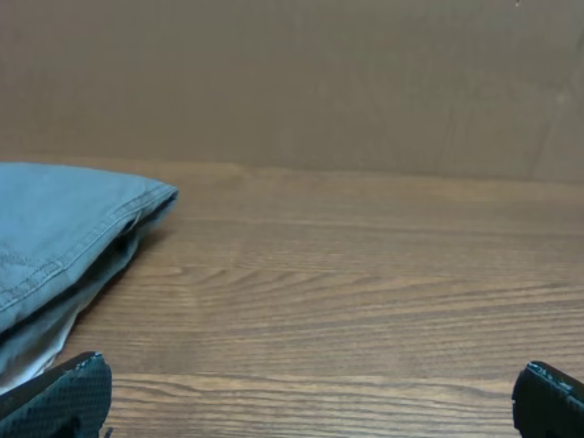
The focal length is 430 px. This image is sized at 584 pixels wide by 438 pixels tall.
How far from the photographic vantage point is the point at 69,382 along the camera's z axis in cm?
8.2

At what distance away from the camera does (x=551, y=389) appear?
3.09 inches

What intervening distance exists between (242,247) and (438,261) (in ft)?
0.656

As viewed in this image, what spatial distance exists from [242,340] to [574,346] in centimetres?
26.7

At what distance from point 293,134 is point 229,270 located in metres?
0.262

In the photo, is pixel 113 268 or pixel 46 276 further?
pixel 113 268

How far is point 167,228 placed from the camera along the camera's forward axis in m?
0.461

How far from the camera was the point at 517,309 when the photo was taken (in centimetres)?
36.7

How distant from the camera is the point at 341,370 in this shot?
11.91 inches

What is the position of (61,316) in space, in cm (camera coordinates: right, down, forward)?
(-15.5, 6.6, 29.4)

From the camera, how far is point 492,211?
53.2 centimetres

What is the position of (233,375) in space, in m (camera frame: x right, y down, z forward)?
(-0.040, 0.109, 0.296)

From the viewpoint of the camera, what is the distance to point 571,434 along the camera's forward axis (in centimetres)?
7.3

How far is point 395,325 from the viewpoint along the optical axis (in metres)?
0.345

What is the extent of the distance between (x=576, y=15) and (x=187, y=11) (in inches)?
18.56

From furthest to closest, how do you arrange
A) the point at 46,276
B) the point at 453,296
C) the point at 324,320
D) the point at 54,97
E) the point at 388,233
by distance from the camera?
the point at 54,97 > the point at 388,233 > the point at 453,296 > the point at 324,320 > the point at 46,276

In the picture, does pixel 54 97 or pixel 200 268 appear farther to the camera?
pixel 54 97

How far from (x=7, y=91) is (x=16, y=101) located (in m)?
0.015

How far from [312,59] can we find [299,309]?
0.332 m

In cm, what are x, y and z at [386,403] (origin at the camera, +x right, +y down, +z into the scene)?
(6.3, 12.3, 27.9)

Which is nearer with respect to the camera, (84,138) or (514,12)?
(514,12)

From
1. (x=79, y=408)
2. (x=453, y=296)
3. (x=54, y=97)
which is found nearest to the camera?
(x=79, y=408)

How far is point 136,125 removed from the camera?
1.951ft
